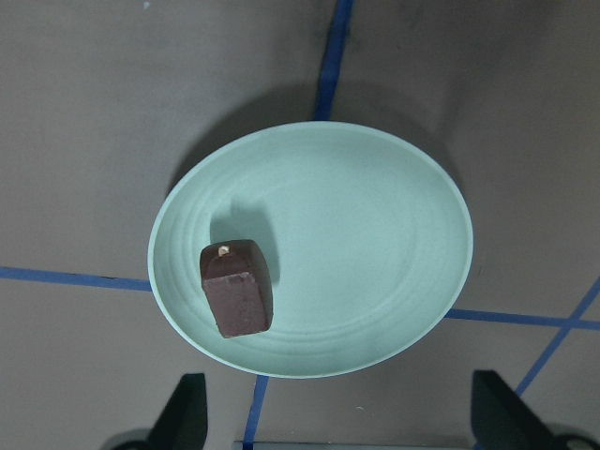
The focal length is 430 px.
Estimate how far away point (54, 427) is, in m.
0.375
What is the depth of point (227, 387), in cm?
36.4
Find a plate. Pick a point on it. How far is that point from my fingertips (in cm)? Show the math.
Where the fingertips would meet: pixel (336, 382), depth: about 16.0 cm
Plate: pixel (357, 219), depth: about 27.4 cm
Ahead = object depth - fingertip depth = 27.4 - 16.0 = 11.4 cm
Right of the fingertips: about 2.2 cm
Down from the fingertips: about -6.1 cm
Distance = sqrt(ahead^2 + right^2 + down^2) = sqrt(11.4^2 + 2.2^2 + (-6.1)^2) = 13.1 cm
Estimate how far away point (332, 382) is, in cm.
37.0
